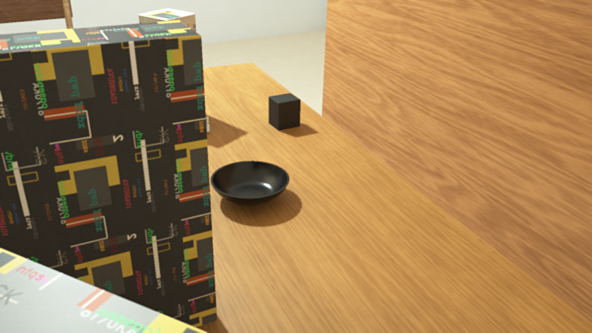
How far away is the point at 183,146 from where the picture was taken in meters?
0.435

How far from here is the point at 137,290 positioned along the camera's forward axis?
473mm

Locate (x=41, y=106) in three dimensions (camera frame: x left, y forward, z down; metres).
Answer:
(0.175, 0.372, -0.041)

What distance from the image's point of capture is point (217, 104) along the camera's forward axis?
105.9 cm

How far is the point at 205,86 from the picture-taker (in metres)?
1.155

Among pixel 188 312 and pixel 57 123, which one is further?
pixel 188 312

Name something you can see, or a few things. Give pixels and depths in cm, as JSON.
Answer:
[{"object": "bowl", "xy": [250, 182], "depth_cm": 77.3}, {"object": "block", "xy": [284, 111], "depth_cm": 94.1}]

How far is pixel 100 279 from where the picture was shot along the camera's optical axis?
1.480 ft

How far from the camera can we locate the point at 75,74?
0.374m

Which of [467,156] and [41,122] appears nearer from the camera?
[41,122]

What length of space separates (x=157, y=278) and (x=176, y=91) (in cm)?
17.2

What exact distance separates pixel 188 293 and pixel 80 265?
106 mm

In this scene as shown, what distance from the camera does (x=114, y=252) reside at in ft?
1.464

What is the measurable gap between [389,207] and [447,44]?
392mm

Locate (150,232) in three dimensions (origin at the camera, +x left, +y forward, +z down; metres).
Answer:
(0.122, 0.455, 0.055)

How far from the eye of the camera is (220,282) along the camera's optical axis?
1.917 feet

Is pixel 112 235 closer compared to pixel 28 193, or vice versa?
pixel 28 193
